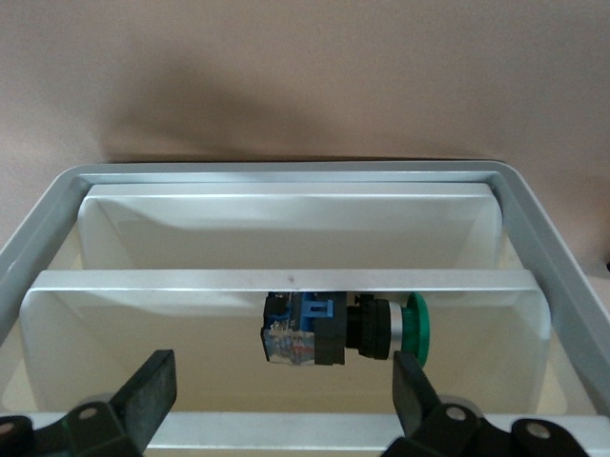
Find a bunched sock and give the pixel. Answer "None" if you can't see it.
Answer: None
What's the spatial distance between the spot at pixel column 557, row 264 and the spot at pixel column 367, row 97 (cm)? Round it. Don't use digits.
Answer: thirteen centimetres
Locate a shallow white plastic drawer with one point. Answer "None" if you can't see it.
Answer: column 287, row 228
